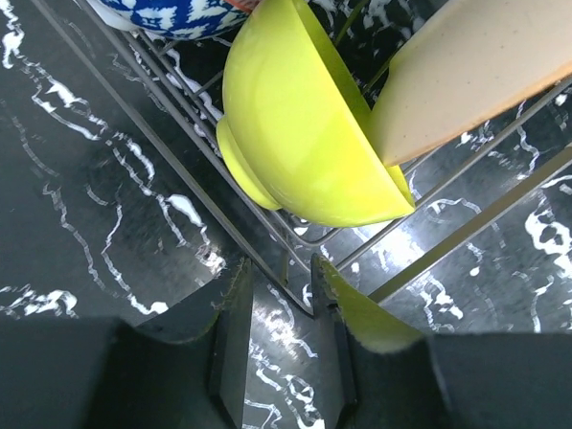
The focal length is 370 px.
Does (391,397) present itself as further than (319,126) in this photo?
No

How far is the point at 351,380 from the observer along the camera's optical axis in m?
0.061

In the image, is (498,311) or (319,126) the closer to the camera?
(319,126)

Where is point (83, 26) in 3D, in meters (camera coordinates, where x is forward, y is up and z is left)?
(0.225, 0.114, 0.122)

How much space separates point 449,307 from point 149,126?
0.800ft

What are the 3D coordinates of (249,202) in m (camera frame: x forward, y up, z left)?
(0.245, 0.008, 0.024)

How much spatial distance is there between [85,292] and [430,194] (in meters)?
0.241

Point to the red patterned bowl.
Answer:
[174, 1]

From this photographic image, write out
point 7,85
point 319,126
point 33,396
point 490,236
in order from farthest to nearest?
point 490,236 > point 7,85 > point 319,126 > point 33,396

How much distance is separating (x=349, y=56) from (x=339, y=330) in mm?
211

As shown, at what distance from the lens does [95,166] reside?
0.235 metres

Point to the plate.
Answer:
[490,49]

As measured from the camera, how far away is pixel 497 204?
0.267 metres

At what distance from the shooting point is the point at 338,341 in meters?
0.074

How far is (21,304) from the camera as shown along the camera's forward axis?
0.791 feet

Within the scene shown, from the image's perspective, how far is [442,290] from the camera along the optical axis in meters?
0.270

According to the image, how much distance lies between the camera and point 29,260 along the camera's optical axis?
0.782ft

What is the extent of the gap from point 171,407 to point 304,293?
0.689 ft

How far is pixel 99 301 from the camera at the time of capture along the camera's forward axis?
246 mm
